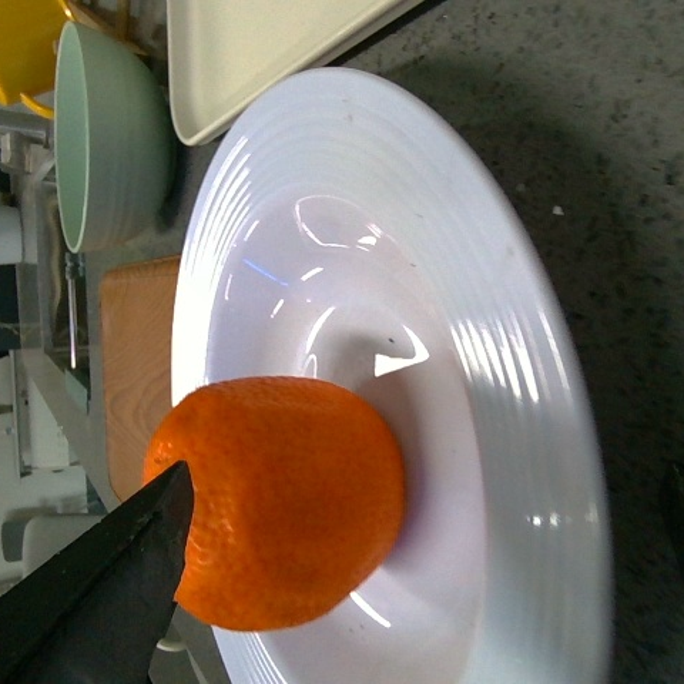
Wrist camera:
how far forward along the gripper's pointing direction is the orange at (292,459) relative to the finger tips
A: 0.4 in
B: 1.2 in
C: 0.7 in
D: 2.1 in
B

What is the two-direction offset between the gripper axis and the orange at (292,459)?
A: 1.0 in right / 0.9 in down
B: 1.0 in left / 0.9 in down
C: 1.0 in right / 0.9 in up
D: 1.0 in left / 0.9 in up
B

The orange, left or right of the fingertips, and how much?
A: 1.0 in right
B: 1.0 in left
B

